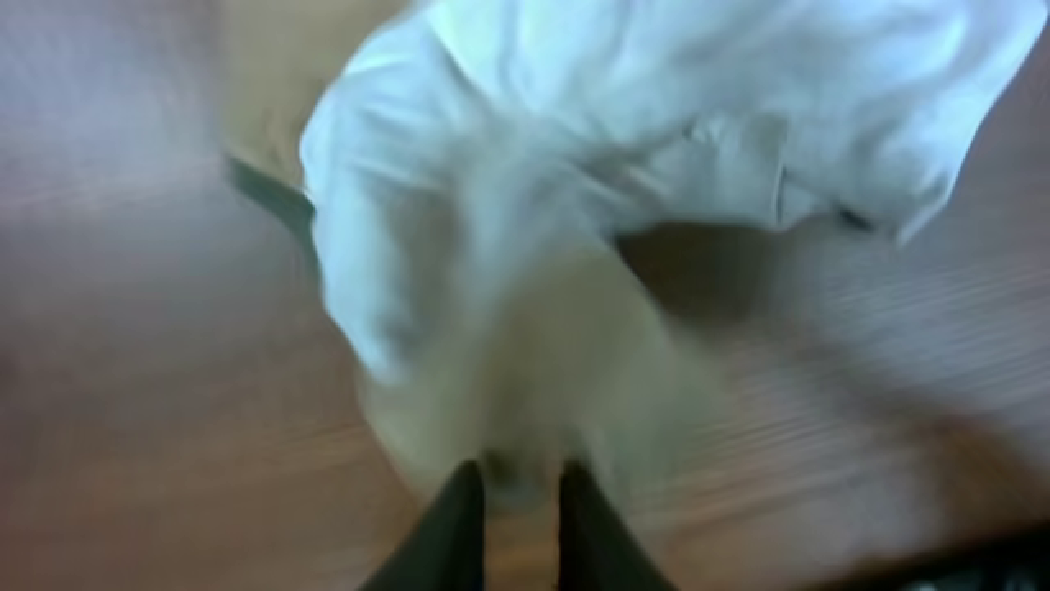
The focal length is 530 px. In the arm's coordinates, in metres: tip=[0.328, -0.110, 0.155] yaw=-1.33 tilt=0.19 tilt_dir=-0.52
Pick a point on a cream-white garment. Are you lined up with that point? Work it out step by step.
Cream-white garment: at (534, 125)
Spot straight below the gripper: (478, 257)
Gap right in the image ~ 0.025 m
Gap up in the image ~ 0.060 m
Image right, in the arm's axes = (cos(yaw), sin(yaw)) = (cos(-1.33), sin(-1.33)) = (0.238, -0.971)
Image up, in the arm's axes = (-sin(yaw), cos(yaw)) = (0.971, 0.238)
Move = gap right * image right + gap up * image up = 0.025 * (0.238, -0.971) + 0.060 * (0.971, 0.238) = (0.064, -0.010) m
Goal = tip + move = (0.328, -0.110) + (0.064, -0.010) = (0.392, -0.120) m
Length of the move = sqrt(0.064**2 + (-0.010)**2) = 0.065 m
Lined up (within 0.02 m)? 0.065 >= 0.02, so no
